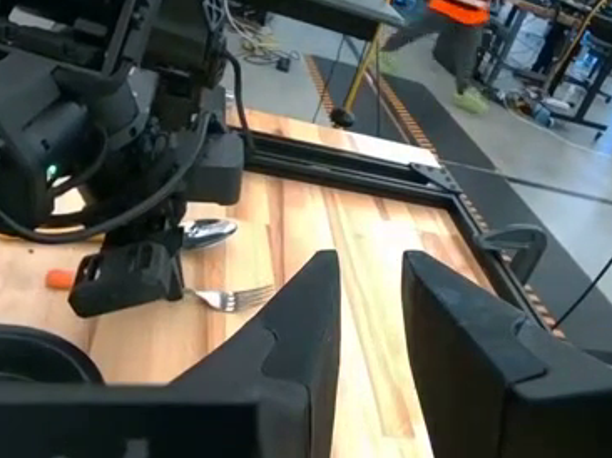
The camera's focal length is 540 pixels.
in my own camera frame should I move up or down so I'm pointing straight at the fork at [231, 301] down
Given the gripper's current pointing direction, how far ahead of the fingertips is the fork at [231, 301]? about 29.7cm
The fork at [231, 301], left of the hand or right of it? left
